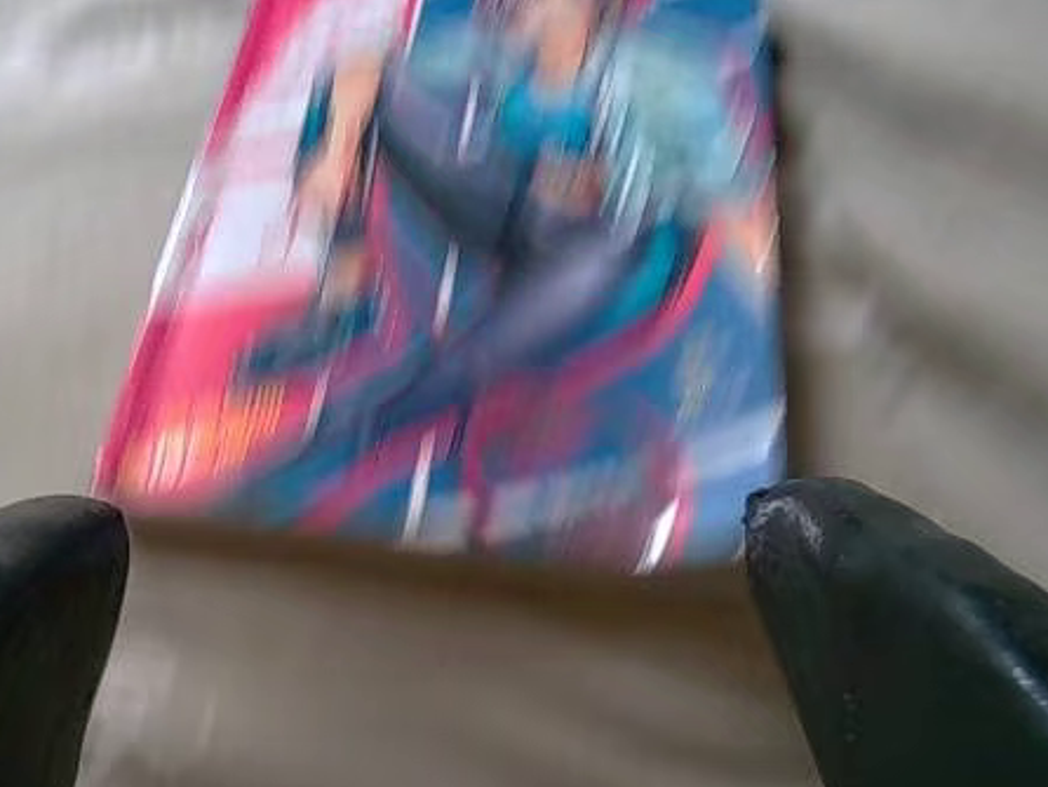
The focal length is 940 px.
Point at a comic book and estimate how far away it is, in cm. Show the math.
Location: (466, 297)
Endpoints: (165, 244), (774, 244)
Size in the image = 774 − 165 = 609 px
Actual size ≈ 12.5 cm
Depth = focal length × actual size ÷ size in the image = 940 × 12.5 ÷ 609 = 19.3 cm
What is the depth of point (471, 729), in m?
0.159
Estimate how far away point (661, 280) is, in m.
0.178
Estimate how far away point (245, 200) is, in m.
0.203
